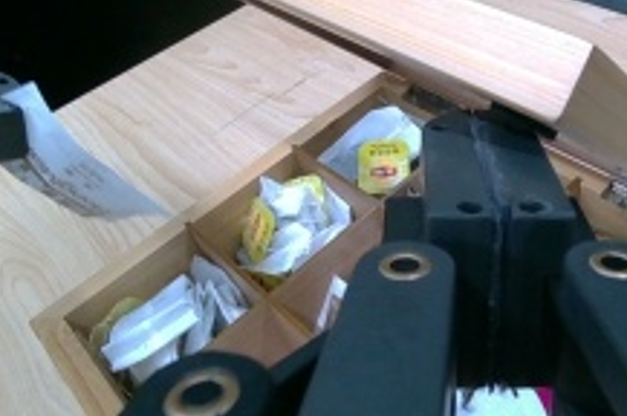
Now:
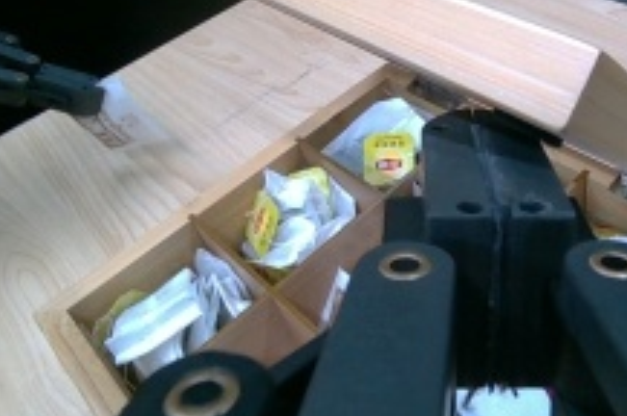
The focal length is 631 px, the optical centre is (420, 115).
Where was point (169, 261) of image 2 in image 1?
[165, 268]
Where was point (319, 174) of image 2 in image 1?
[314, 182]
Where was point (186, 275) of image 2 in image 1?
[182, 282]
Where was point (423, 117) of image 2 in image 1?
[418, 124]
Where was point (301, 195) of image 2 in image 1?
[297, 202]
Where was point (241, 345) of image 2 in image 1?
[239, 348]
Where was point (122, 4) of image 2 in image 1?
[119, 11]
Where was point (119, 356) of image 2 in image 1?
[116, 363]
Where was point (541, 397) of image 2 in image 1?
[535, 401]
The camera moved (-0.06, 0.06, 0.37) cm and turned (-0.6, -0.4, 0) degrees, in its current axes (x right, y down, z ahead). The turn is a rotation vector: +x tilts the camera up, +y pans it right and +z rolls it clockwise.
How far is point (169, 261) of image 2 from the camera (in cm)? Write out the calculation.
In image 1: (165, 268)
Lens distortion: small
With the camera's turn undone = (165, 268) rotated by (0.6, 0.4, 0) degrees = (171, 261)
Parallax in x = 171 − 169 = 2 px, too small to triangulate
Depth ≈ 31.1 cm
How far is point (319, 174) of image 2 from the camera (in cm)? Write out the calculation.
In image 1: (314, 182)
Lens distortion: small
With the camera's turn undone = (314, 182) rotated by (0.6, 0.4, 0) degrees = (319, 175)
Parallax in y = 175 − 174 = 1 px, too small to triangulate
Depth ≈ 33.9 cm
